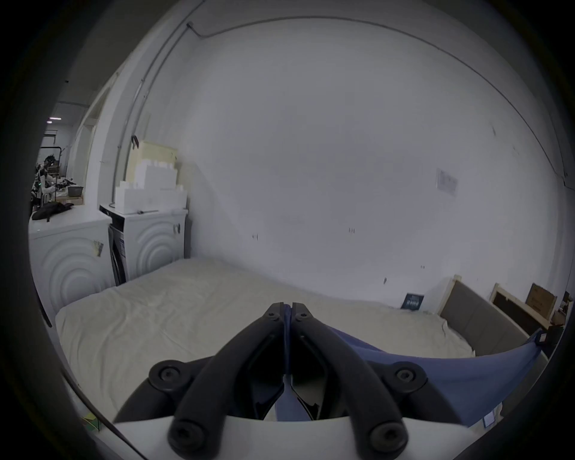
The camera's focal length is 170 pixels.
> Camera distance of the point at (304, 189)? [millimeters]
I'd say 1093 millimeters.
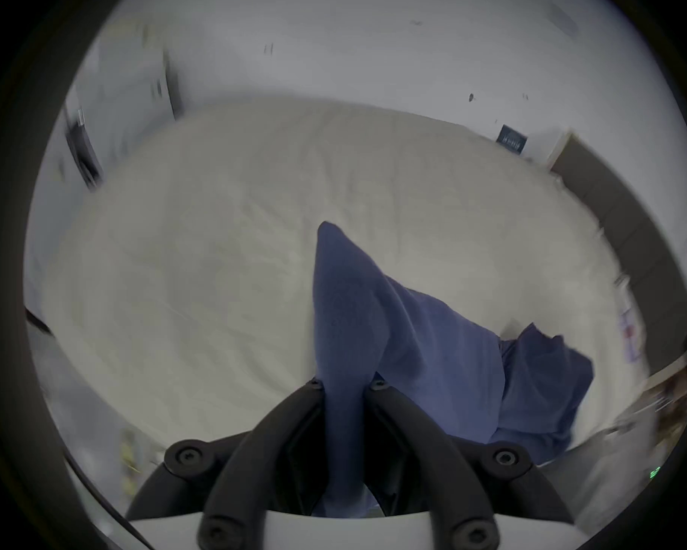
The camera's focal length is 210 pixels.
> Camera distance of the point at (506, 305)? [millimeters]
I'd say 253 millimeters.
